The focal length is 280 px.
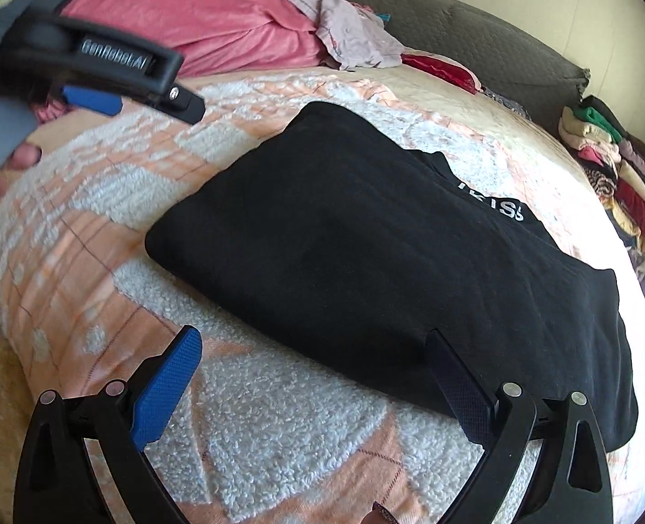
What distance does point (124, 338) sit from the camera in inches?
4.66

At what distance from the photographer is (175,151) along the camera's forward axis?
0.23m

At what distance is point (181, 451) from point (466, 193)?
30.1cm

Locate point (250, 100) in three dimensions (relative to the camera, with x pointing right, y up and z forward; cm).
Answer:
(-10.8, 24.3, 35.9)

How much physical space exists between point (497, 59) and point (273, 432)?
84.38 inches

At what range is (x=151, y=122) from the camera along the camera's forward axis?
27.5 cm

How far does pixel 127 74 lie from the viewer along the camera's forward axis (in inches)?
2.48

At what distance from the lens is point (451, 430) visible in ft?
0.38

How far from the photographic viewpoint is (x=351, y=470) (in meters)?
0.10

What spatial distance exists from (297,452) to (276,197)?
0.14 m

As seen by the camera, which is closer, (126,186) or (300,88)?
(126,186)

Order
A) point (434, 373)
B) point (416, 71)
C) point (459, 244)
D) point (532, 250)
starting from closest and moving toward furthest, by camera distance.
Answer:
1. point (434, 373)
2. point (459, 244)
3. point (532, 250)
4. point (416, 71)

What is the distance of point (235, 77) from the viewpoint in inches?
18.53

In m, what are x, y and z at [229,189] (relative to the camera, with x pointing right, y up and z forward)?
(-0.059, 0.046, 0.166)

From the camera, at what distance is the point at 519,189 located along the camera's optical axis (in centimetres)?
35.4

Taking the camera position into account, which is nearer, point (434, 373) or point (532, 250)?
point (434, 373)

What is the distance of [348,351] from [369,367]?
1.2cm

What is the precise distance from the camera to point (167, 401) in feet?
0.25

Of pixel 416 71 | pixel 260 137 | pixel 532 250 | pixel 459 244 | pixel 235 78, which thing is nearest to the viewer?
pixel 459 244

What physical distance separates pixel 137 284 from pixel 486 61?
6.938ft

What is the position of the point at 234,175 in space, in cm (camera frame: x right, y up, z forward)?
(-6.0, 5.9, 17.7)

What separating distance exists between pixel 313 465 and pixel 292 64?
781mm

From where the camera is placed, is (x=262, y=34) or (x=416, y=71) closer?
(x=262, y=34)
